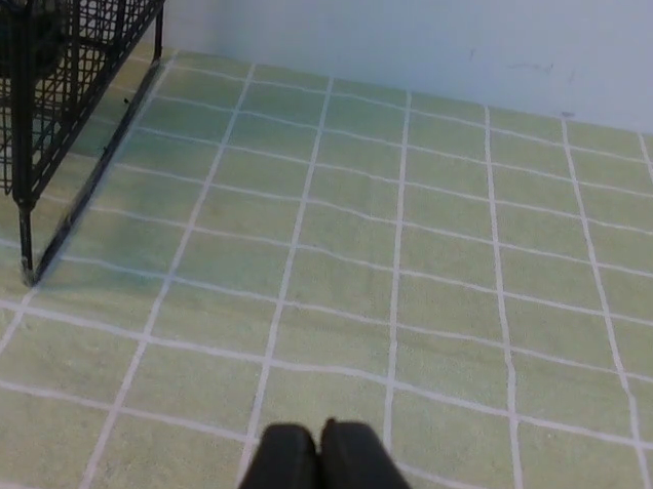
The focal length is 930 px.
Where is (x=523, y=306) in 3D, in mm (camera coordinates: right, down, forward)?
(91, 29, 434)

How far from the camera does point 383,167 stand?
516 millimetres

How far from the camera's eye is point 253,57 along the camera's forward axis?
594 millimetres

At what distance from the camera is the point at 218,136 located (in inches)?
20.02

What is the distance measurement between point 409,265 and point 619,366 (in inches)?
4.07

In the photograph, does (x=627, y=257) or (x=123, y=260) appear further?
(x=627, y=257)

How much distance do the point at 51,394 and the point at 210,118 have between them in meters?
0.230

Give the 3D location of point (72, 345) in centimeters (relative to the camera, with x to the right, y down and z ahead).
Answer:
(-9.8, 3.9, 35.7)

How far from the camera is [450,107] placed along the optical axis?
0.593 metres

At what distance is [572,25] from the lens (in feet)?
1.867

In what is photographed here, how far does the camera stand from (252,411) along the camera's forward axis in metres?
0.347

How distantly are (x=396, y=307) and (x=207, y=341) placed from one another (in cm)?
9.0

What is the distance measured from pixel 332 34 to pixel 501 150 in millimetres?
127

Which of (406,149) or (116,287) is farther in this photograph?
(406,149)

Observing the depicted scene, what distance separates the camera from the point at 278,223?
45.1cm

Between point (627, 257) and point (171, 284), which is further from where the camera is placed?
point (627, 257)

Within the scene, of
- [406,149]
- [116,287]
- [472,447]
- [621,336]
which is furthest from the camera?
[406,149]

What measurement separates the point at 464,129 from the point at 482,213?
0.093 metres

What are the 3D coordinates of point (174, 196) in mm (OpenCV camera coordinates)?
(-75, -24, 455)

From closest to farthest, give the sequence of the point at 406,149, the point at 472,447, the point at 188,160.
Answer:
the point at 472,447 → the point at 188,160 → the point at 406,149

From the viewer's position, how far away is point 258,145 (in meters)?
0.510

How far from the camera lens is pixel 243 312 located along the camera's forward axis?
0.392m

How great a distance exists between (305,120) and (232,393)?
0.756 ft
